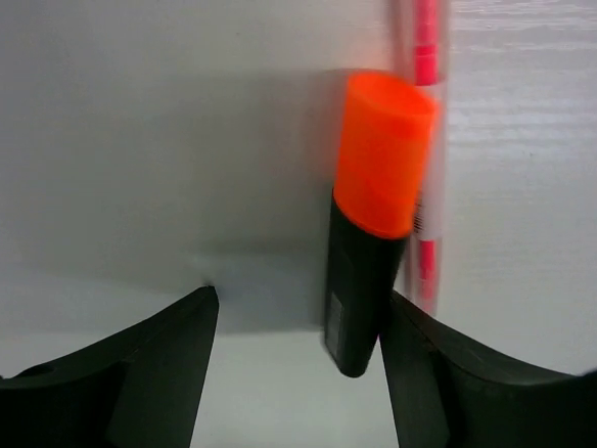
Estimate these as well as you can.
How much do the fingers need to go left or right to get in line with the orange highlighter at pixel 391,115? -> 0.9 in to the right or so.
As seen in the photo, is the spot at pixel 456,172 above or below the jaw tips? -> The spot at pixel 456,172 appears above the jaw tips in the photo.
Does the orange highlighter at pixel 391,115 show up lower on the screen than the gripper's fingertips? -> No.
